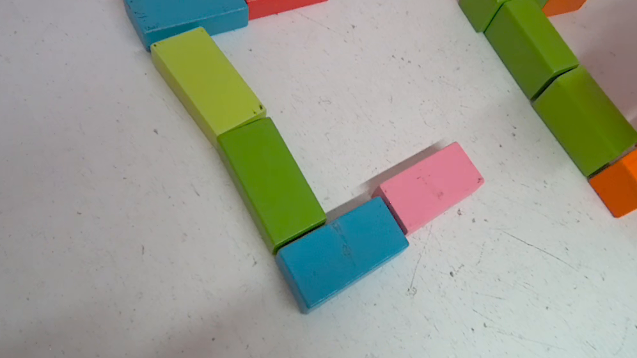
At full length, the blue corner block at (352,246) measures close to 6 centimeters.
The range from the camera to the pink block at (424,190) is 23 centimeters.
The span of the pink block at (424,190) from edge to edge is 3 centimeters.
